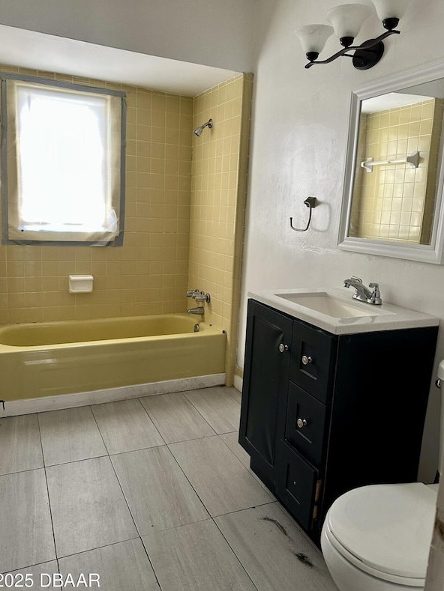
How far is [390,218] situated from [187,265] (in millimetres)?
2285

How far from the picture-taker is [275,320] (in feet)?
6.58

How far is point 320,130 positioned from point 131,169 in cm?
176

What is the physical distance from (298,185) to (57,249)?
6.33 ft

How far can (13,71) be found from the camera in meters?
3.16

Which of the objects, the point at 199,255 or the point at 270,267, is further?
the point at 199,255

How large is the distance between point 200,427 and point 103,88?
2.57 metres

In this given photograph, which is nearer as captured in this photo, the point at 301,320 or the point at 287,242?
the point at 301,320

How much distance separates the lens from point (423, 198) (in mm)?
1875

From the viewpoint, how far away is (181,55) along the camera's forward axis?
9.34 feet

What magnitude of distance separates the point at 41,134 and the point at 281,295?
7.50 feet

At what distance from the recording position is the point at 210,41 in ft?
9.54

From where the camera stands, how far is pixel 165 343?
3205 millimetres

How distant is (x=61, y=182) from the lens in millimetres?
3428

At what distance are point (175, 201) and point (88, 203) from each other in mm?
745

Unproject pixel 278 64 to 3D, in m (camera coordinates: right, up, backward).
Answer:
(0.35, 1.42, -2.81)

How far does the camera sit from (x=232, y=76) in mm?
3157

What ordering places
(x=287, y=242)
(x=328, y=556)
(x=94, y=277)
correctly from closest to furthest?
(x=328, y=556) < (x=287, y=242) < (x=94, y=277)

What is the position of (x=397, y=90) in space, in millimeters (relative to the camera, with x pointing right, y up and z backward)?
(754, 881, -1959)

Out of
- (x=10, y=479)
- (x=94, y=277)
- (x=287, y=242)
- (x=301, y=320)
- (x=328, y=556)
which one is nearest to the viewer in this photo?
(x=328, y=556)

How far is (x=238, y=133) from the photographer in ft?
10.4

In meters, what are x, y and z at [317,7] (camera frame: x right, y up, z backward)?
(0.52, 1.55, -2.46)

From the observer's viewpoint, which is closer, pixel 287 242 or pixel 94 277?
pixel 287 242
